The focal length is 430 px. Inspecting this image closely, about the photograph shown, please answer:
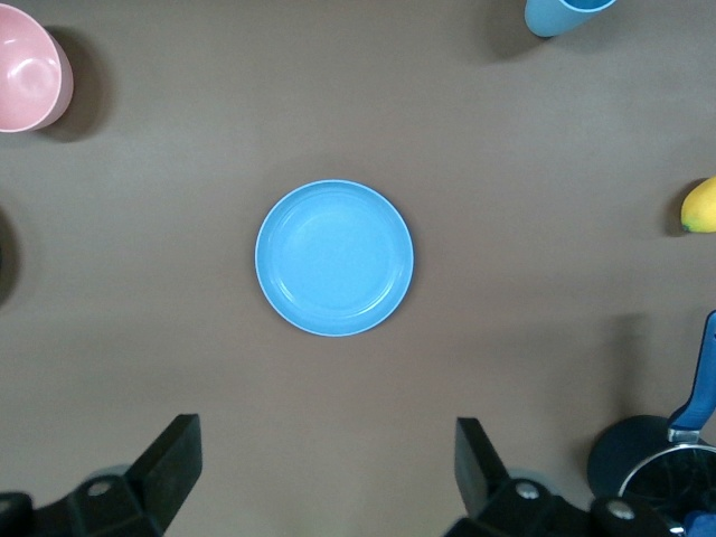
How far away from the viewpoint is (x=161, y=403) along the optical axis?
608mm

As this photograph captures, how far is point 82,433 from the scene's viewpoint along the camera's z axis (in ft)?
2.03

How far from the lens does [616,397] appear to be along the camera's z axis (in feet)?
1.96

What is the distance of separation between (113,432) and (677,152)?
851 millimetres

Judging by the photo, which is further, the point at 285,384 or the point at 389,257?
the point at 285,384

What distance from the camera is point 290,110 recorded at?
0.54 metres

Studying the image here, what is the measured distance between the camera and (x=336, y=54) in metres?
0.53

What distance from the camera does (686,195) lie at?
21.68 inches

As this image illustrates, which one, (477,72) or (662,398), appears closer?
(477,72)

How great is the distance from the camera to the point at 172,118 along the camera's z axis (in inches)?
21.46

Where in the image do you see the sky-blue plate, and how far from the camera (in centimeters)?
(335, 257), 56.4 centimeters

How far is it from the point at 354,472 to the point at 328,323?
0.23 metres

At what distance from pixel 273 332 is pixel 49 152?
372 mm

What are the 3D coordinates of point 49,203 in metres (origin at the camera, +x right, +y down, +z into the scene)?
(-0.410, -0.089, 0.565)

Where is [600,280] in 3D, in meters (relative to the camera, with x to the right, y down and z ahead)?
(0.317, 0.013, 0.570)

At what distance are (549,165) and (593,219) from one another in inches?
3.64

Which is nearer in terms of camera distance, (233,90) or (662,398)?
(233,90)

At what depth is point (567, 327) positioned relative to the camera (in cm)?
58.1
